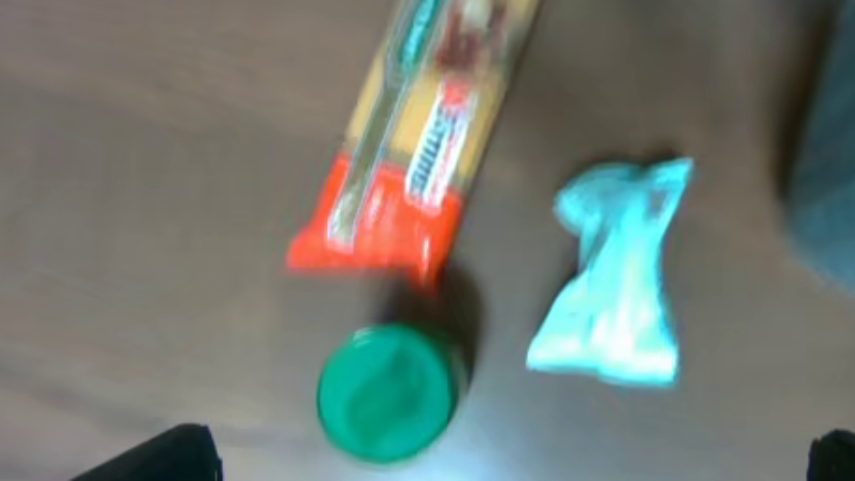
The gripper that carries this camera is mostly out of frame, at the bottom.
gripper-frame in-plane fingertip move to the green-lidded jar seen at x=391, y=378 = left 2.2 inches, then down 4.5 inches
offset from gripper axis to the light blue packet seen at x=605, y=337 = right 2.1 inches, then down 4.8 inches
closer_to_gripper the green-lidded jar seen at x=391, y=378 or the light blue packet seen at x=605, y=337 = green-lidded jar
